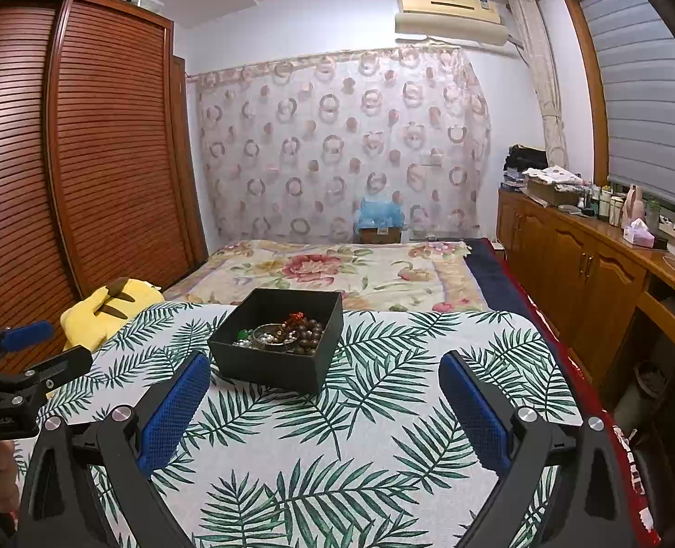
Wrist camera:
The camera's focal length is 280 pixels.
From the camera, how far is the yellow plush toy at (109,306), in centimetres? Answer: 59.8
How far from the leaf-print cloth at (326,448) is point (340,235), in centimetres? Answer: 208.6
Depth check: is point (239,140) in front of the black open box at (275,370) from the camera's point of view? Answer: nope
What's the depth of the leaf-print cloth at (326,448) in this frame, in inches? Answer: 8.7
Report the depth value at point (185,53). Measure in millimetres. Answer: 1673
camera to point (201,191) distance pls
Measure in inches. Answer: 84.8
